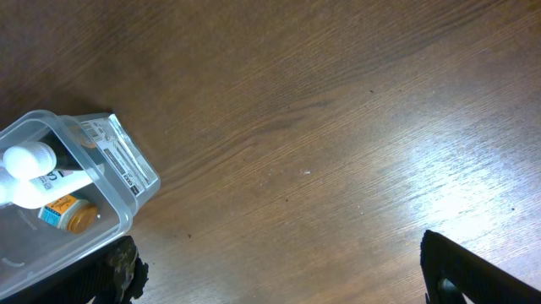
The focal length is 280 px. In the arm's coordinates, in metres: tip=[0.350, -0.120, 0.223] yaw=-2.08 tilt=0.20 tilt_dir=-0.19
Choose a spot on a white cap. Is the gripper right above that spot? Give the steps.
White cap: at (30, 156)
Where the gripper would land: (281, 133)
Error right in the picture ~ -0.204 m
Error up in the picture ~ -0.003 m
Picture right, in the arm's axes = (cos(yaw), sin(yaw)) = (cos(-2.08), sin(-2.08)) = (-0.487, -0.873)
Picture up, in the arm's axes = (-sin(yaw), cos(yaw)) = (0.873, -0.487)
Move = error right * picture right + error up * picture up = -0.204 * (-0.487, -0.873) + (-0.003) * (0.873, -0.487) = (0.097, 0.180) m
Goal = tip + move = (0.350, -0.120) + (0.097, 0.180) = (0.447, 0.060) m
Length of the move = sqrt(0.097**2 + 0.180**2) = 0.204 m
Lined up (within 0.02 m)? 0.204 >= 0.02, so no
